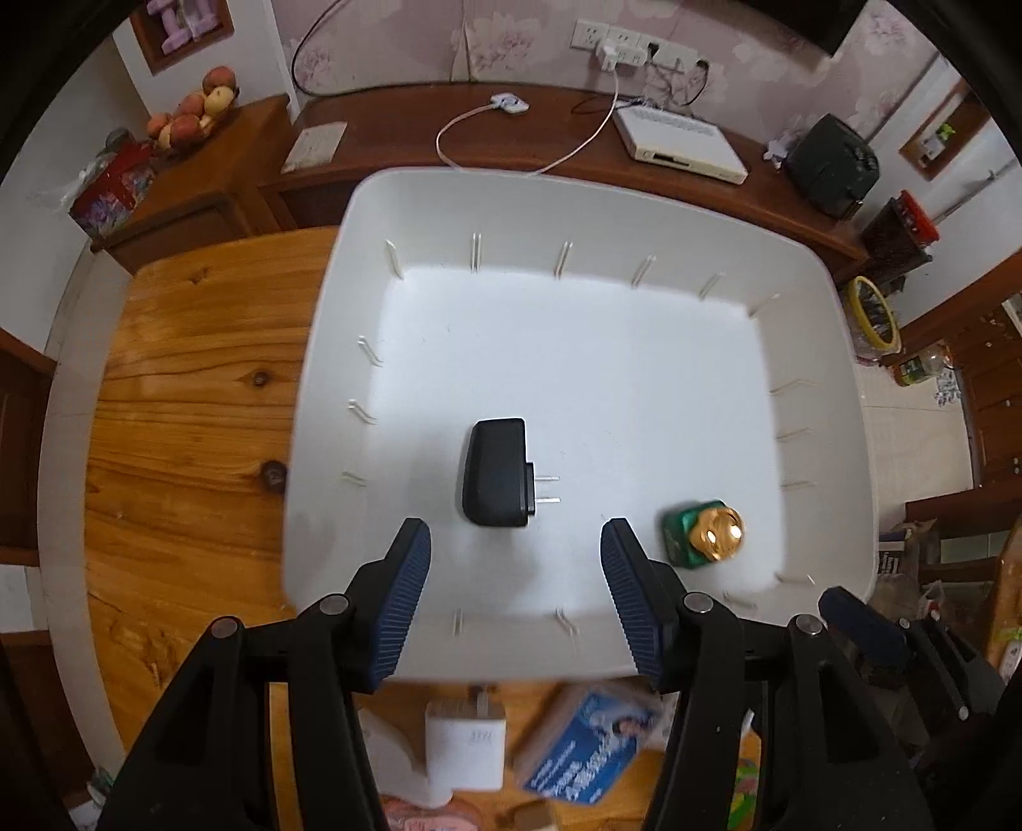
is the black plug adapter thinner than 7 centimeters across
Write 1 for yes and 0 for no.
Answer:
1
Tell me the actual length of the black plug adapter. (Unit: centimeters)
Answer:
5.8 centimeters
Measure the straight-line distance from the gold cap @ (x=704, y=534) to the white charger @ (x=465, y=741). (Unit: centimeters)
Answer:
17.3 centimeters
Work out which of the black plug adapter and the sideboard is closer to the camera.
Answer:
The black plug adapter
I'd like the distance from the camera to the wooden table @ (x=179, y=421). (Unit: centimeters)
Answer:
20.8 centimeters
